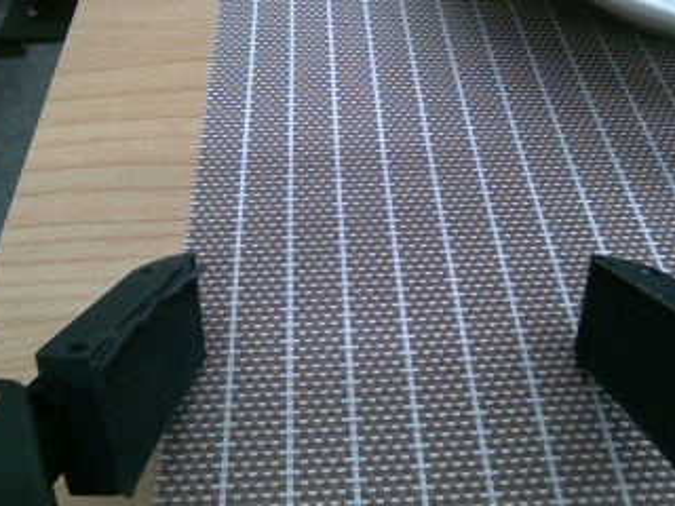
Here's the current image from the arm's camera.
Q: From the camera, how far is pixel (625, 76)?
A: 14 centimeters
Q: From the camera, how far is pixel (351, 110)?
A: 13 centimeters
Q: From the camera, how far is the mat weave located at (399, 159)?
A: 12 centimeters
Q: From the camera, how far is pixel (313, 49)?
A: 15 centimeters
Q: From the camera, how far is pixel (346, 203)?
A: 12 centimeters
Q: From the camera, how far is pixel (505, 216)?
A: 12 centimeters
